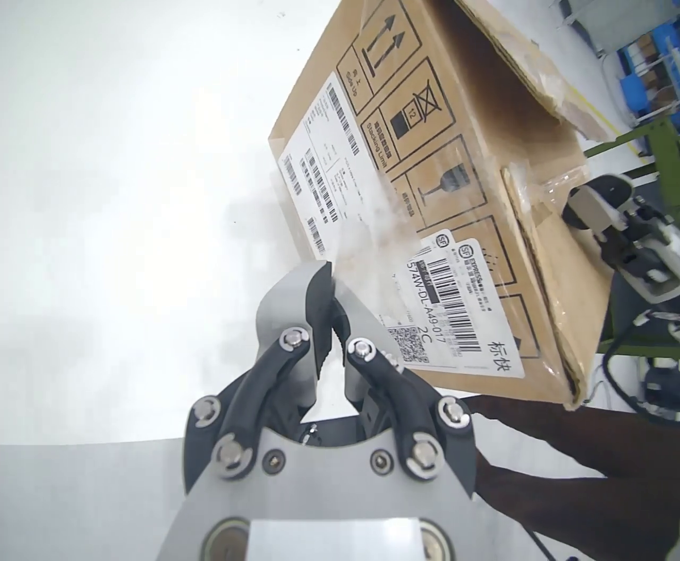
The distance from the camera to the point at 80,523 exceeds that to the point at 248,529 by 14 cm.
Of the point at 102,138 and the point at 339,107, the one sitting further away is the point at 102,138.
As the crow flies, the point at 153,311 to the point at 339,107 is 23 cm.
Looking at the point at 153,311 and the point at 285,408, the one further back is the point at 153,311.
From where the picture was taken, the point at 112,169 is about 22 cm away.
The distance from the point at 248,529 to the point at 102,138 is 32 cm.
